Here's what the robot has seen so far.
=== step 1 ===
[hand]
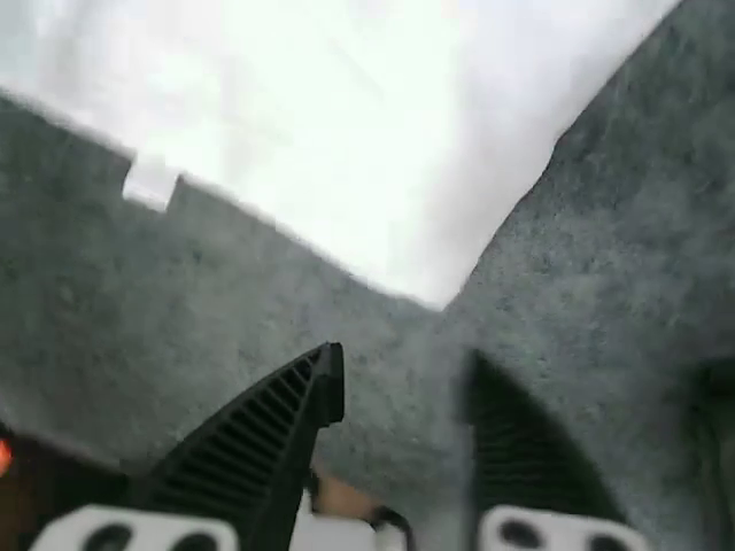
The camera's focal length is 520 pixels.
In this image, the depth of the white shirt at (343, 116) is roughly 0.19 m.
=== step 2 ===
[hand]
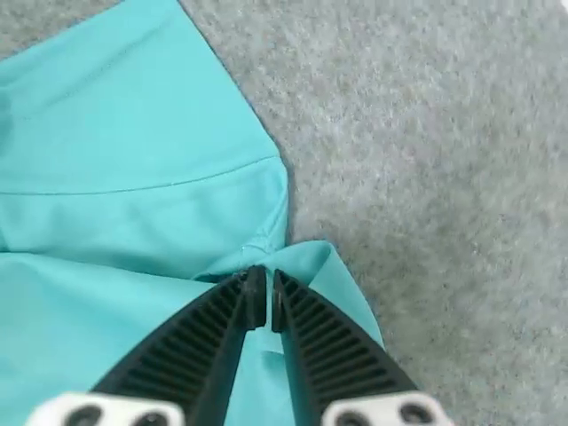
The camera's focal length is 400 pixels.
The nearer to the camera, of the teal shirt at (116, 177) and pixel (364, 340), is pixel (364, 340).
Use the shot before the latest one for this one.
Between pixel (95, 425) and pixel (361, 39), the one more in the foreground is pixel (361, 39).
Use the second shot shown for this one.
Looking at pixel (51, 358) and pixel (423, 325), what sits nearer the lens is pixel (51, 358).
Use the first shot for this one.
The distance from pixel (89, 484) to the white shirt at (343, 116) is 0.22 m.
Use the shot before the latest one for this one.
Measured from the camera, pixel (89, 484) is 0.26 m away.
